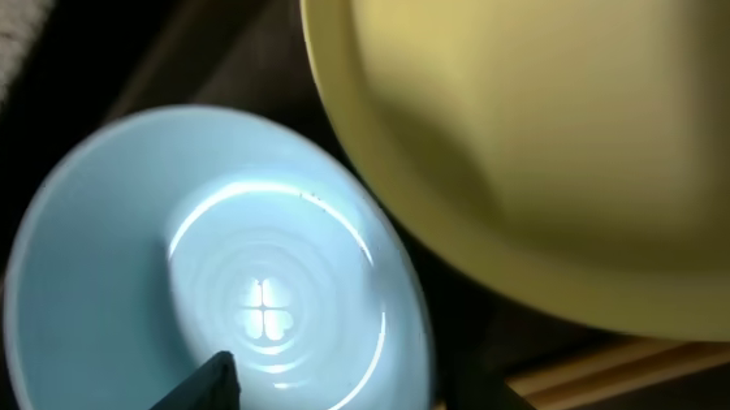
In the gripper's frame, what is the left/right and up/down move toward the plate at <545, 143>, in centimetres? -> 6 centimetres to the right; 4 centimetres up
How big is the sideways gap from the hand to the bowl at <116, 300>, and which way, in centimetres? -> 7 centimetres to the left
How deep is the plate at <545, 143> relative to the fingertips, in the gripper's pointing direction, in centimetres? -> 5 centimetres
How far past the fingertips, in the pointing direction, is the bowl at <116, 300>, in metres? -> 0.05 metres
